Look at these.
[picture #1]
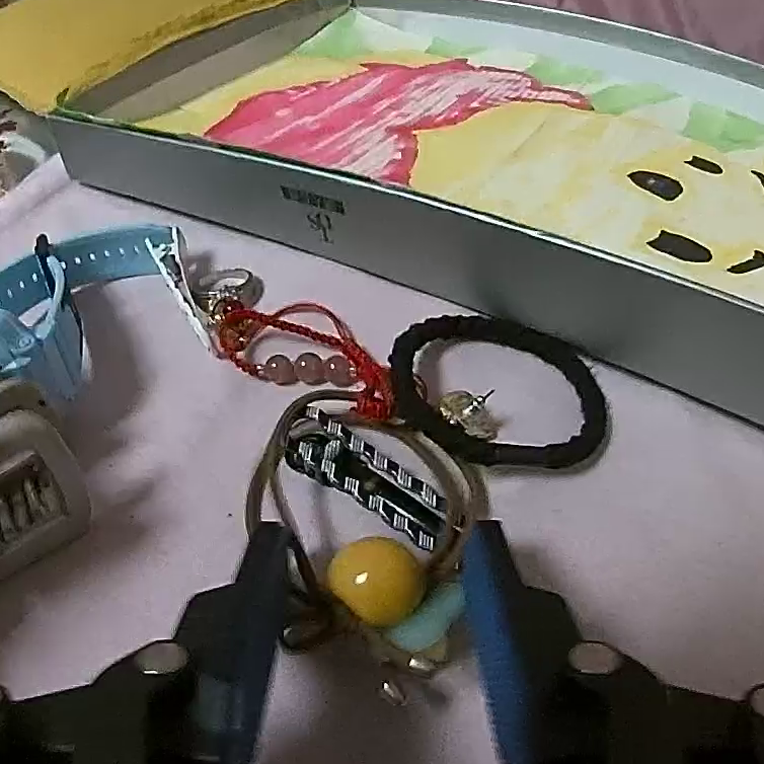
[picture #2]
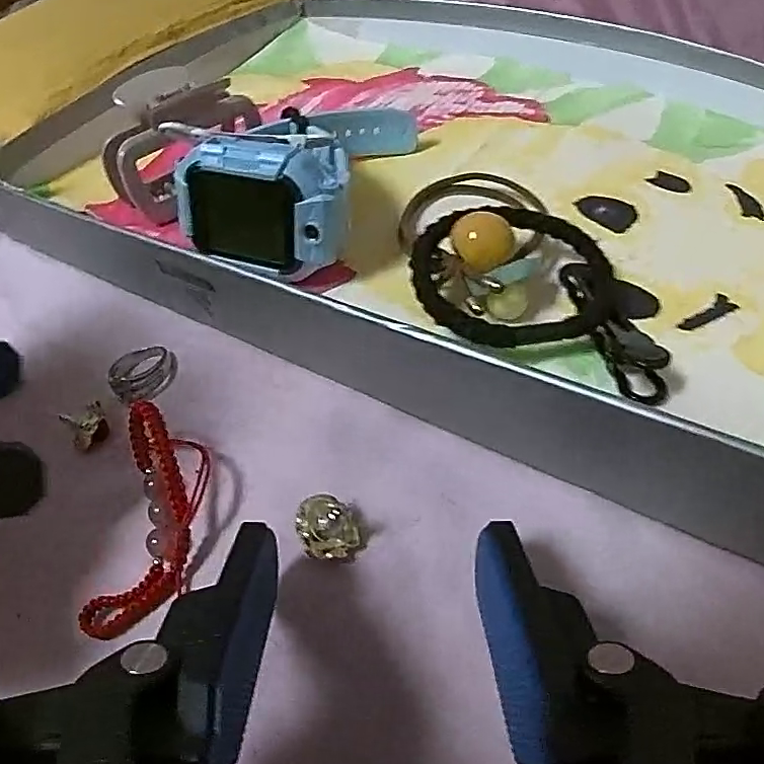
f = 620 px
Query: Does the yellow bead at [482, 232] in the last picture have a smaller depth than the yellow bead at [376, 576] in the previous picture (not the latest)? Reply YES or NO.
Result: NO.
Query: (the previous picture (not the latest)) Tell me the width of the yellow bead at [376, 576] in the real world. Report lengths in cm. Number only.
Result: 1.8
